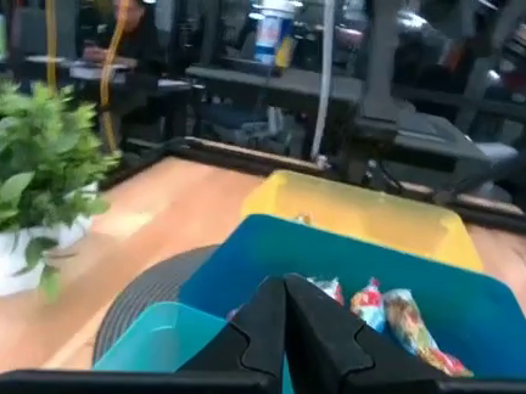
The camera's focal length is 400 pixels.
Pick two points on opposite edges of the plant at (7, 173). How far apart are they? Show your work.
True size ≈ 12.8 cm
Endpoints: (6, 231), (9, 83)
Size in the image = √((9 - 6)² + (231 - 83)²) = 148 px
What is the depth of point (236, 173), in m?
0.79
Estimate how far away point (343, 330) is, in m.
0.07
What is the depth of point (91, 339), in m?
0.31
